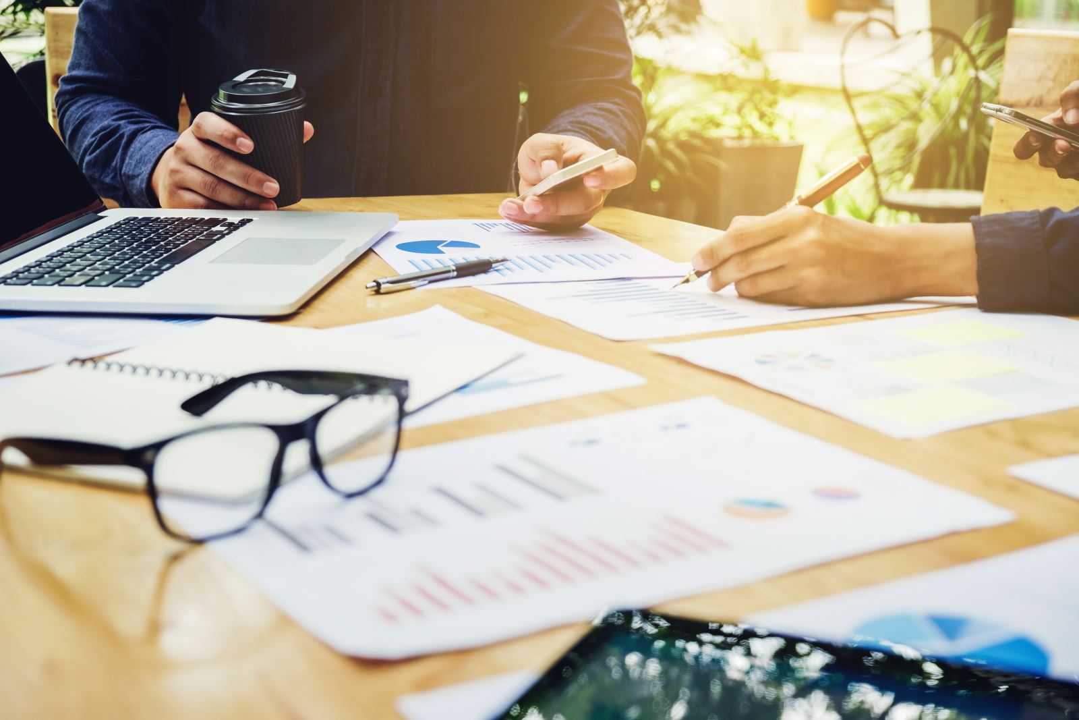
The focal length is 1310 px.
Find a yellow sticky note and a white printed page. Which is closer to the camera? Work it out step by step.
Yellow sticky note: pixel (932, 405), depth ≈ 66.6 cm
White printed page: pixel (578, 528), depth ≈ 55.4 cm
Depths: 55.4 < 66.6
Closer: white printed page
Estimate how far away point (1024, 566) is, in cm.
54.1
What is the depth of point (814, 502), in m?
0.573
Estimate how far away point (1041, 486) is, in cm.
59.4
